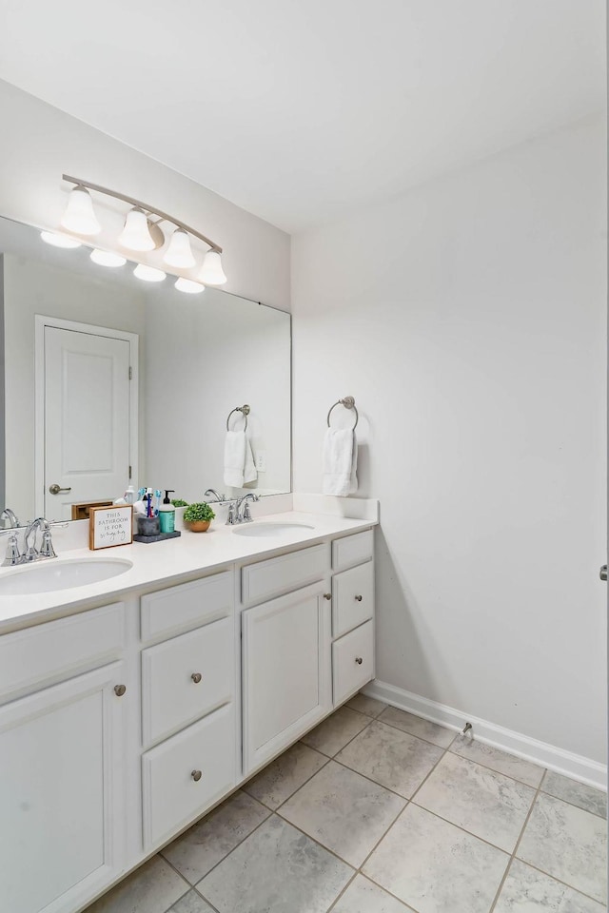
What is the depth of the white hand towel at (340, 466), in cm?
219.1
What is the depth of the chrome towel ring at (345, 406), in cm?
224.8
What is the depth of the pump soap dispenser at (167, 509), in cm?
182.7
